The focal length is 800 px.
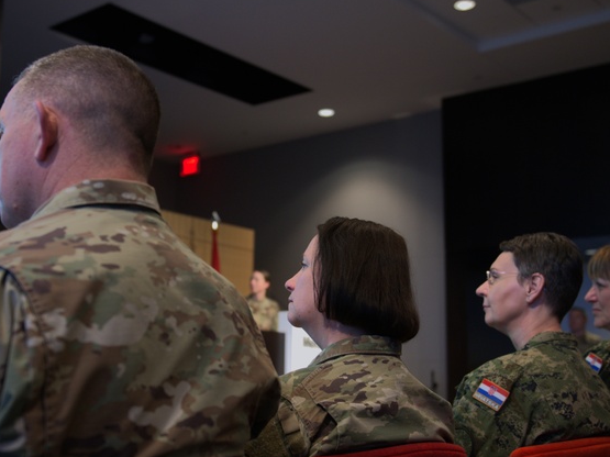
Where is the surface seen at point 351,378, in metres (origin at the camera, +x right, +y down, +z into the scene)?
(0.08, 0.27, 1.47)

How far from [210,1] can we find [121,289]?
590 cm

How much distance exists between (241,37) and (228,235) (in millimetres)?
3027

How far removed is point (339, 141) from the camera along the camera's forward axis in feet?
32.2

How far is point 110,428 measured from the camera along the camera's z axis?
810mm

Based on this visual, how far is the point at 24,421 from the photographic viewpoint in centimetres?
75

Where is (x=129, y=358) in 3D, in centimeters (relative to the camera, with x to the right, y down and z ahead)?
(-19, 14, 85)

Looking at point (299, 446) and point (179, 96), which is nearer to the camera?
point (299, 446)

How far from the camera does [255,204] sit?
34.1ft

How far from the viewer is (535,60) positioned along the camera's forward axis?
302 inches

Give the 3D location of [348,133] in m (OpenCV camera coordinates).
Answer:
(0.51, -1.14, 9.76)

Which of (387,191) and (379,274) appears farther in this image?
(387,191)

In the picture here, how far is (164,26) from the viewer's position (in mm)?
6945

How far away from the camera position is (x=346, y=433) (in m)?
1.33

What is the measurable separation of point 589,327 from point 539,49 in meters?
3.05

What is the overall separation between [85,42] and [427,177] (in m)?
3.95

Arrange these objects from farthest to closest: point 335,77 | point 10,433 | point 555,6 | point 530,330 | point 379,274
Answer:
point 335,77 > point 555,6 > point 530,330 > point 379,274 > point 10,433

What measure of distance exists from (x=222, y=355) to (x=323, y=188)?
8885 millimetres

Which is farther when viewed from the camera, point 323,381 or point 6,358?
point 323,381

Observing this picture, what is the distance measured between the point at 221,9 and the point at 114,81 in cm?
570

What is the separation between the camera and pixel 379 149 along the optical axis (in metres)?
9.46

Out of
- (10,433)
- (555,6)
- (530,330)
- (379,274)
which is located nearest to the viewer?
(10,433)

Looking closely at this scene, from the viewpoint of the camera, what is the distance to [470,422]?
6.14 feet
